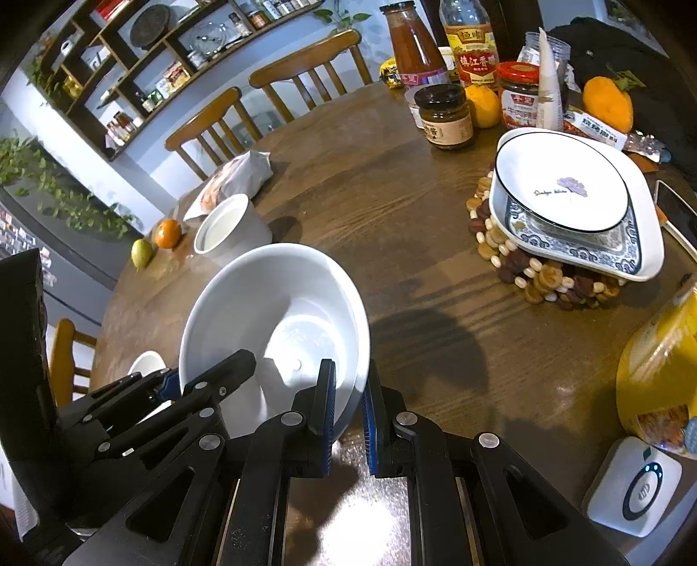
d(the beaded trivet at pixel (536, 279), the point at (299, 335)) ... 16.3 cm
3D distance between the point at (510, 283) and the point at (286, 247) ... 16.2 cm
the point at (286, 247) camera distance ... 13.6 cm
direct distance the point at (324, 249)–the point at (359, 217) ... 5.0 cm
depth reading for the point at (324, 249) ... 27.2 cm
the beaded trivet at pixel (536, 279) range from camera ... 15.0 cm
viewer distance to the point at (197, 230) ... 44.3 cm
